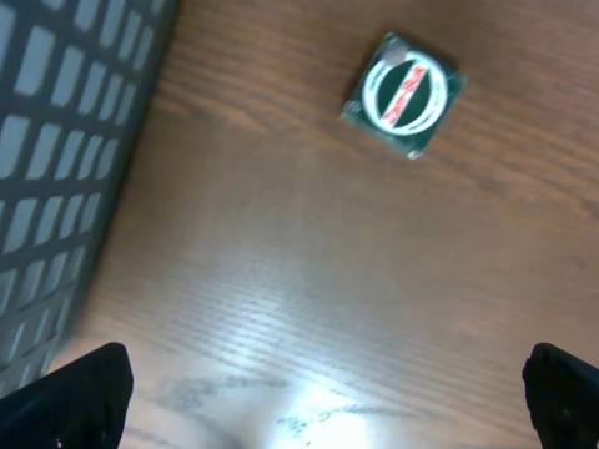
Say which is more distant from the camera: pixel (348,165) or the basket wall located at (9,164).

pixel (348,165)

Along the viewing direction, how far away is pixel (102,141) in cm?

25 cm

Would pixel (256,242) be more than 60 cm from the camera in this shot? (yes/no)

no

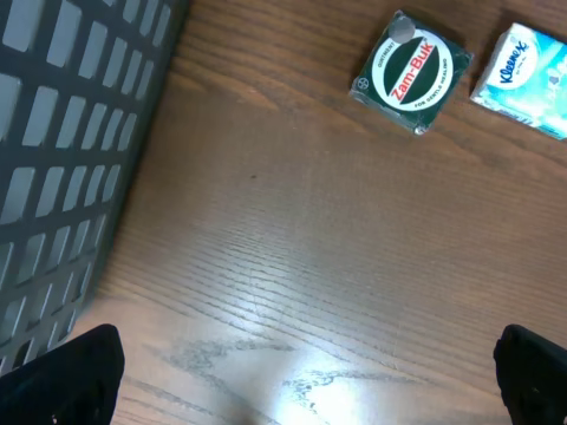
Say which is more distant from the camera: pixel (76,100) or the green Zam-Buk tin located at (411,71).

the green Zam-Buk tin located at (411,71)

Along the viewing direction, how far away is pixel (344,67) in cm?

29 cm

Would the Kleenex pack located at (545,80) be more than 17 cm from the camera in this shot? (yes/no)

yes

